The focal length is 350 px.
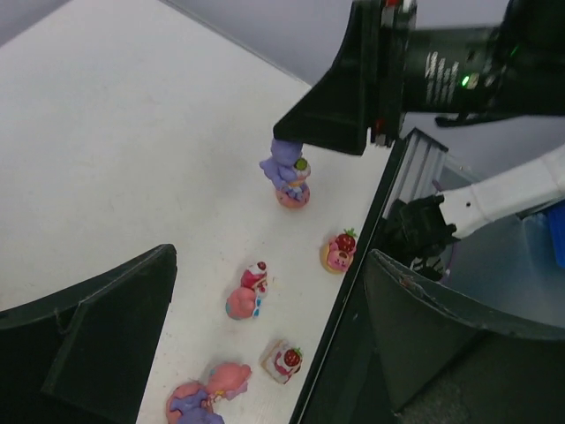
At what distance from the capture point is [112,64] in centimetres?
63.1

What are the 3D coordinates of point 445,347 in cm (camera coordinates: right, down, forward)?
(3.7, 2.9, 7.7)

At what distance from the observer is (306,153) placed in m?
0.670

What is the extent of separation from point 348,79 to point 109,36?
24.13 inches

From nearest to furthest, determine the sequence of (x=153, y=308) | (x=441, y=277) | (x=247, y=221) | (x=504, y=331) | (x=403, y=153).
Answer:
(x=504, y=331) < (x=153, y=308) < (x=247, y=221) < (x=441, y=277) < (x=403, y=153)

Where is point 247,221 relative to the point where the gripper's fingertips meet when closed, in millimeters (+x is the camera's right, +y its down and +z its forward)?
(-50, -8, 425)

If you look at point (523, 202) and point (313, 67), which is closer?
point (523, 202)

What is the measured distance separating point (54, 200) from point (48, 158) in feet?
0.243

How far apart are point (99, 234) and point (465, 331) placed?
524 millimetres

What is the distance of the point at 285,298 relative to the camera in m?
0.540

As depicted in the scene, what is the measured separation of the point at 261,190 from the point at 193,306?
0.225 m

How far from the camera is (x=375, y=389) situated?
1.705ft

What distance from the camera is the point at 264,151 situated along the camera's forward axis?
643 mm

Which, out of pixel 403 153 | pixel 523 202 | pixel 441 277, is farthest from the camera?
pixel 403 153

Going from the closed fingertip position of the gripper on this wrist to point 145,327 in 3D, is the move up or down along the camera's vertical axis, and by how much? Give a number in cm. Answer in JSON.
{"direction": "down", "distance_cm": 2.1}

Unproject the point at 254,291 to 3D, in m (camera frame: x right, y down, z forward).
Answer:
(-0.037, 0.109, 0.497)

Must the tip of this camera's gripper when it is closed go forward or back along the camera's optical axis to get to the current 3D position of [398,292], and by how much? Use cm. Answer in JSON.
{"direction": "back", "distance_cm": 4.3}

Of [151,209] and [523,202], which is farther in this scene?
[151,209]

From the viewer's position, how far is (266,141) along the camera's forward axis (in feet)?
2.145

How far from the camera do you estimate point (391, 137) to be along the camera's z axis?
247mm

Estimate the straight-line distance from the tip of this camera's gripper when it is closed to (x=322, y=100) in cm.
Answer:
15.3

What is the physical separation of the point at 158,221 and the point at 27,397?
487mm

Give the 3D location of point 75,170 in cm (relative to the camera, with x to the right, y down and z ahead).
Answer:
(-31.5, -6.9, 52.8)

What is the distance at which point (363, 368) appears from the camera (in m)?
0.527

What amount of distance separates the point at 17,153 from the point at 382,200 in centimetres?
61.6

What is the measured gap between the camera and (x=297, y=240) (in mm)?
586

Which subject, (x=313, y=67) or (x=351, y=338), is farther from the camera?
(x=313, y=67)
